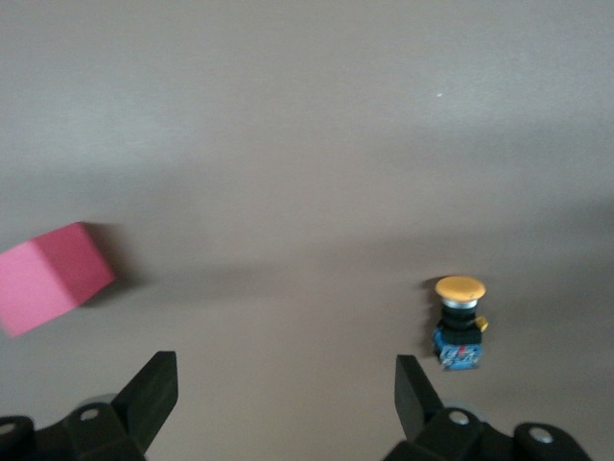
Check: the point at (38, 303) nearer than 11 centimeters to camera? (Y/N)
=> N.
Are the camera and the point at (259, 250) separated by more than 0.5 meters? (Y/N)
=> N.
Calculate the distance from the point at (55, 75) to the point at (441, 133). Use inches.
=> About 12.2 inches, straight-line.
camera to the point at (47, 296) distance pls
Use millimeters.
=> About 270 millimeters.
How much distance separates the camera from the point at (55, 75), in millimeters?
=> The depth is 289 millimeters.
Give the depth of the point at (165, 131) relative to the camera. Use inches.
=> Approximately 11.8 inches.
